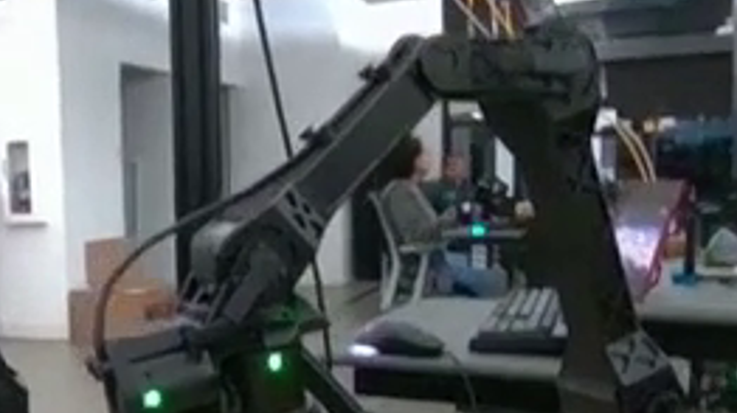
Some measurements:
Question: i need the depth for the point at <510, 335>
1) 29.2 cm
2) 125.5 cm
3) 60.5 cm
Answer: 2) 125.5 cm

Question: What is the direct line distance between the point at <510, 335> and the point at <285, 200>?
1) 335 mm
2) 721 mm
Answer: 2) 721 mm

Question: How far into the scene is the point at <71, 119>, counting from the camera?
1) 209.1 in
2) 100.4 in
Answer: 1) 209.1 in

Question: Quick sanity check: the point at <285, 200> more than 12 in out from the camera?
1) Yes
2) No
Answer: 1) Yes

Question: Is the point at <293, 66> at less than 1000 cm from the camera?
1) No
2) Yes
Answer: 2) Yes

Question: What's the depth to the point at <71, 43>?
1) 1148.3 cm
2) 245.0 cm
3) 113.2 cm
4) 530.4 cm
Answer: 4) 530.4 cm

